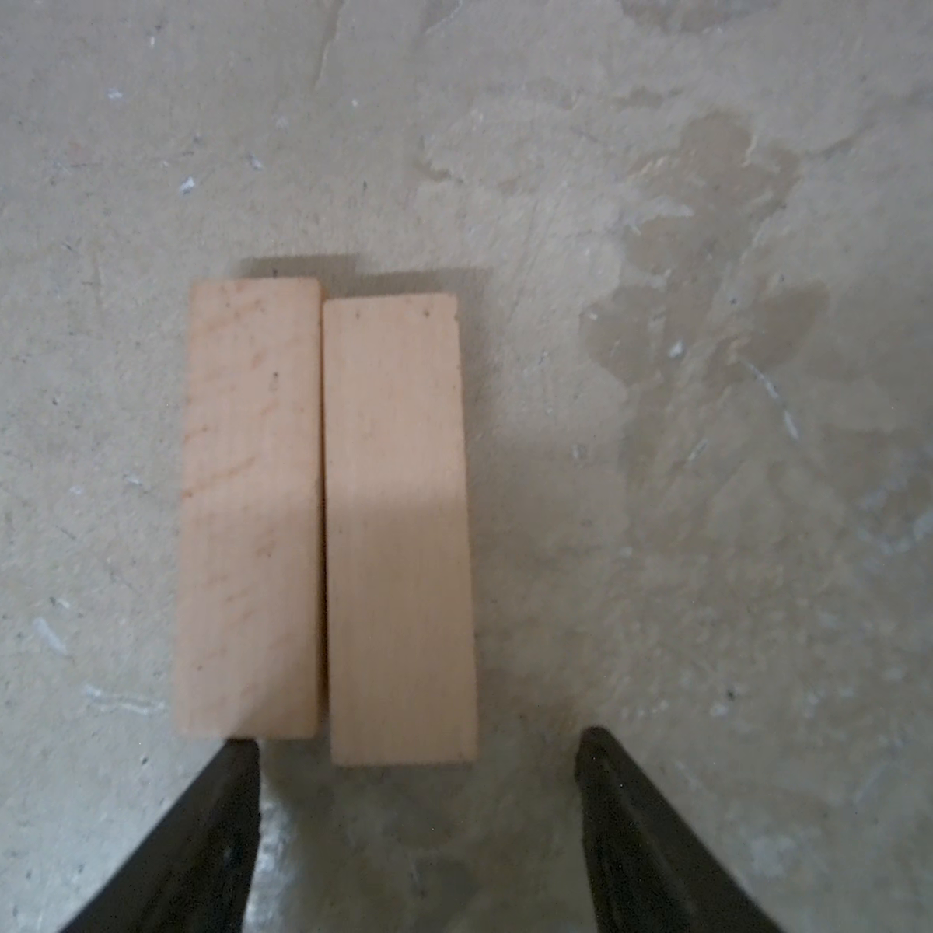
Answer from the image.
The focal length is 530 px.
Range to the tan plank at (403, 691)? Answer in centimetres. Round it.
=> 9
